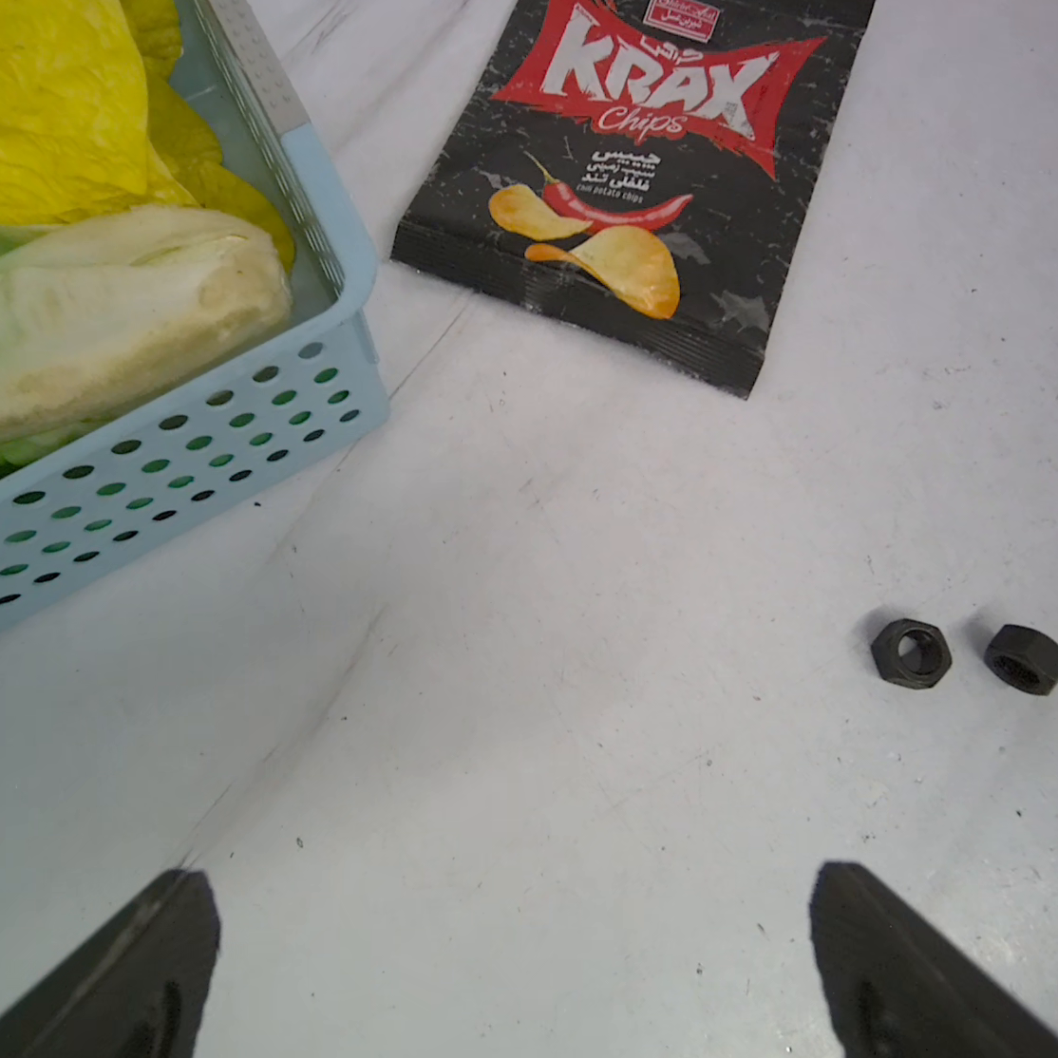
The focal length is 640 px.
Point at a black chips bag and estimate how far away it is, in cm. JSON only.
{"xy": [610, 199], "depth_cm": 26.5}
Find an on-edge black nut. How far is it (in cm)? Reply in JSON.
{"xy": [914, 658], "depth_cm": 22.7}
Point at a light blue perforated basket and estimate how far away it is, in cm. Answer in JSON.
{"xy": [122, 472], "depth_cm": 19.7}
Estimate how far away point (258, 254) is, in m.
0.205
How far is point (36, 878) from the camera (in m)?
0.220
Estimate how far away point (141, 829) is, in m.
0.222
